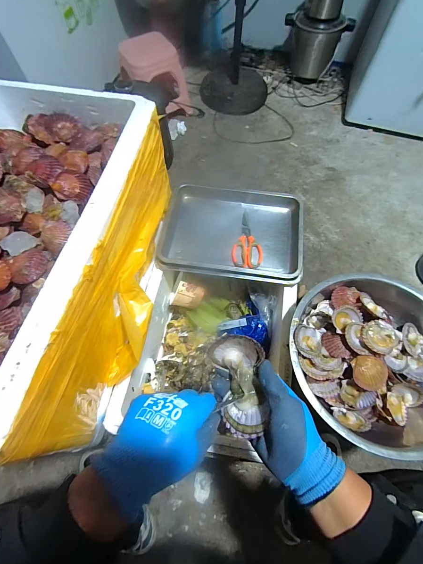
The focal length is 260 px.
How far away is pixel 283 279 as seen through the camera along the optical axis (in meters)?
0.684

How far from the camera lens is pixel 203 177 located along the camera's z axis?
4.244 feet

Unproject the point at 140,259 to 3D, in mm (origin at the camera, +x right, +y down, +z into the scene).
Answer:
(-147, -44, 556)

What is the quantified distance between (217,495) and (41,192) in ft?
2.796

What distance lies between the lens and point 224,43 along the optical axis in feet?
5.385

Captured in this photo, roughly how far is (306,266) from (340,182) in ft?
1.677

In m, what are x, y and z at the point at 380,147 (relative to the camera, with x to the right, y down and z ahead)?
(0.897, -0.706, 1.419)

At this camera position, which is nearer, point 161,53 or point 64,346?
point 64,346

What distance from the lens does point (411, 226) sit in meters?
1.163

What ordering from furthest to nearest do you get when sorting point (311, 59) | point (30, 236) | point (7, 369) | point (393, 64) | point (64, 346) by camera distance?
point (311, 59), point (393, 64), point (30, 236), point (64, 346), point (7, 369)

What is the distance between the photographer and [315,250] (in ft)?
3.584

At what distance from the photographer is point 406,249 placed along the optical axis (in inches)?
42.64

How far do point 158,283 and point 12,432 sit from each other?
45.7cm

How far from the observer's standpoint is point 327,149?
4.542 feet

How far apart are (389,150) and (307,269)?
0.912 meters

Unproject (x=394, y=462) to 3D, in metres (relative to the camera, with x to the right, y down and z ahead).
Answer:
(0.549, 0.543, 0.748)

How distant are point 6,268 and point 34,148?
0.245 meters

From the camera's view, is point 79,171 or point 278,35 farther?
point 278,35

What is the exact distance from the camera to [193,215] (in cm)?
80.1

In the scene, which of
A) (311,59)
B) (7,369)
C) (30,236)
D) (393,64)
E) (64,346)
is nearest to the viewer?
(7,369)

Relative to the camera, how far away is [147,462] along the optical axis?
265mm

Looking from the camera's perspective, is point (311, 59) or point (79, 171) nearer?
point (79, 171)

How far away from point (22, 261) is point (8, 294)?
6.9cm
